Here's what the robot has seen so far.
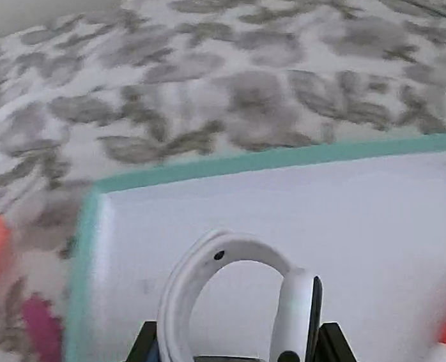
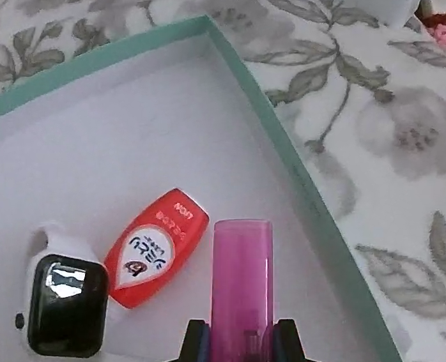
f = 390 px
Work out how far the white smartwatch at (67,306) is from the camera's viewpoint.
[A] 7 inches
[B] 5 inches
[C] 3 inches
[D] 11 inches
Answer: B
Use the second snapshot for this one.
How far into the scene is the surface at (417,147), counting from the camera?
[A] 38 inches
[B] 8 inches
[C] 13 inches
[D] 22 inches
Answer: B
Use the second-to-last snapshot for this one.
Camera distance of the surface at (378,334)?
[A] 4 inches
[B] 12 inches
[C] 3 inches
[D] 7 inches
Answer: D
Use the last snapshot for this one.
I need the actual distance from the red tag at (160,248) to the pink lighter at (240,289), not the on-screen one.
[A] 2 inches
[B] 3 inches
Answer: A
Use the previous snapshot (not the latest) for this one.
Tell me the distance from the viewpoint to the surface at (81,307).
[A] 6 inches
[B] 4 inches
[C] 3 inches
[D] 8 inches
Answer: D
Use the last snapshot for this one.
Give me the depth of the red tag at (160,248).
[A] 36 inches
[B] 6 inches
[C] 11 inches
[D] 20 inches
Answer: B
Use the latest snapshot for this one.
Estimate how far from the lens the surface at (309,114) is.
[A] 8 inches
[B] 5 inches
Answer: A
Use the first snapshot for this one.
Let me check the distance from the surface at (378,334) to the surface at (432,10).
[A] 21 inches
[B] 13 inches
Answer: B
